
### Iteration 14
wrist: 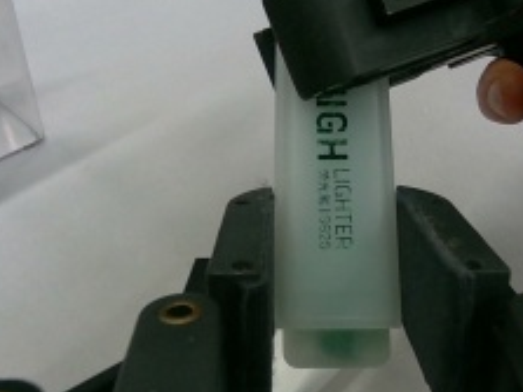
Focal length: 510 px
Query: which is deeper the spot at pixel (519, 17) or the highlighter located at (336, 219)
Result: spot at pixel (519, 17)
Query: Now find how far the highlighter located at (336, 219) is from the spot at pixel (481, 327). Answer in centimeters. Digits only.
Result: 2.9
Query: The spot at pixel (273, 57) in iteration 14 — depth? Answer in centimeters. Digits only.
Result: 12.0

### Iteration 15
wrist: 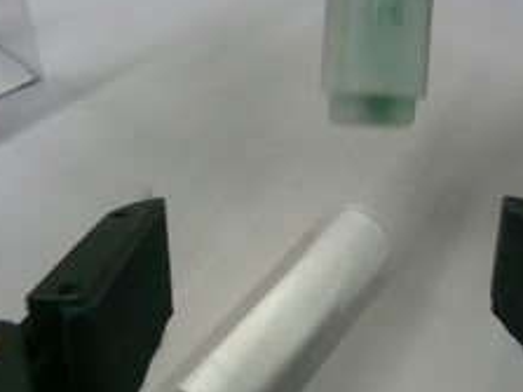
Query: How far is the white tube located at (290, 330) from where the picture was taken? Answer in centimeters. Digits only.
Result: 15.4
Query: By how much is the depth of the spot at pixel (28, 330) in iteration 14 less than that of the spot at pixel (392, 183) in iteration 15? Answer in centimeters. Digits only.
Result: 4.6
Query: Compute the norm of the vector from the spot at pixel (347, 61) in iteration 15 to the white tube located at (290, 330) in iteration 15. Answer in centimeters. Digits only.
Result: 8.0
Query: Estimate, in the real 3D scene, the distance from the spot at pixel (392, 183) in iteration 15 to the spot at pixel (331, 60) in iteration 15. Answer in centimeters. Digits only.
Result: 12.0
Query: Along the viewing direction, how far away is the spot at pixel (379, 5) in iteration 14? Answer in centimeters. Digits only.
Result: 8.2
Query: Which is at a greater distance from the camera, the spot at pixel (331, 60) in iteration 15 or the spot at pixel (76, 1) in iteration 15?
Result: spot at pixel (76, 1) in iteration 15
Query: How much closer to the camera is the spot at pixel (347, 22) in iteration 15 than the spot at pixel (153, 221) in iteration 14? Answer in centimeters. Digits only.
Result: 10.8
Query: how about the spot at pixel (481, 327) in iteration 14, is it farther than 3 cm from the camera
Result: Yes
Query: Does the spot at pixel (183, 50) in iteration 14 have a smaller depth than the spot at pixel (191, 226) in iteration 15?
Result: No
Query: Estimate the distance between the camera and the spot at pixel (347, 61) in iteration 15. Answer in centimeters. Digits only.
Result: 12.1
